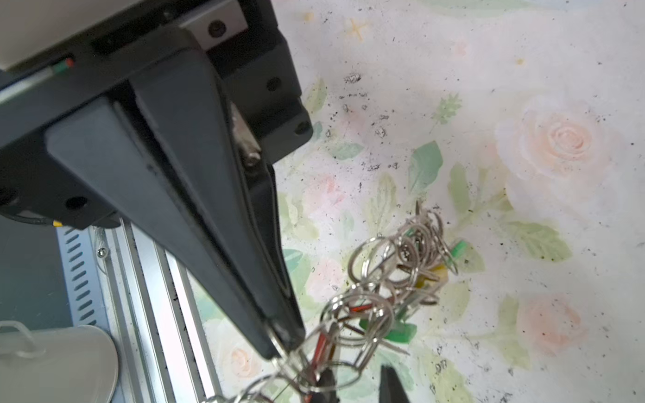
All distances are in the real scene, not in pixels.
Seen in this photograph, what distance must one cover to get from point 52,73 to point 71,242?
0.368m

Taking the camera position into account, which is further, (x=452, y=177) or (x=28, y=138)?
(x=452, y=177)

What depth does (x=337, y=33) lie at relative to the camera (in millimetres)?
362

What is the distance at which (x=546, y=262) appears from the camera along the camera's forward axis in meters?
0.241

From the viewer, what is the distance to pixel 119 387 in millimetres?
326

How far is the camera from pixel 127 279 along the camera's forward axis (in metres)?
0.358

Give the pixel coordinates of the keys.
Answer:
(373,304)

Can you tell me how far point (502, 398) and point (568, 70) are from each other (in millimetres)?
283

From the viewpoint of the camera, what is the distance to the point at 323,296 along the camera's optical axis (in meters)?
0.289

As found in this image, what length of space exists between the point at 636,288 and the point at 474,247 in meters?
0.125

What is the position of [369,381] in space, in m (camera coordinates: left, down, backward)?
(-0.041, 0.143, -0.259)

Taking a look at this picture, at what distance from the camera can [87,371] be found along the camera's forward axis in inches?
11.88

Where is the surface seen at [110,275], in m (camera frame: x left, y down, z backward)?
(0.225, 0.075, -0.363)

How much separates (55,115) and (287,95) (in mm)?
74

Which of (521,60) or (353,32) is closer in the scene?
(521,60)

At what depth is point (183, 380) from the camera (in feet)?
1.012

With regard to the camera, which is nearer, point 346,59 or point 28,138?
point 28,138

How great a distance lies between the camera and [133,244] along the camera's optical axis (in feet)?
1.218
